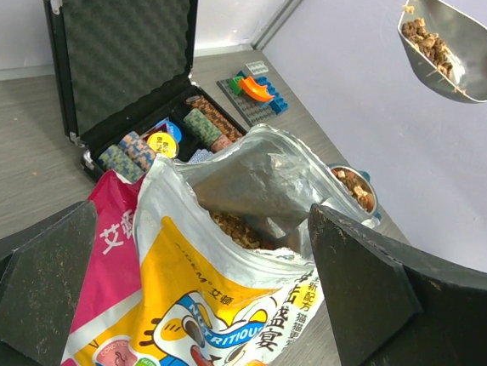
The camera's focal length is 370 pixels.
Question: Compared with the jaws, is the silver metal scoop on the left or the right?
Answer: right

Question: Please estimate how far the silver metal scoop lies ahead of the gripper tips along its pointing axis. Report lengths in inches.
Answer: 9.6 inches

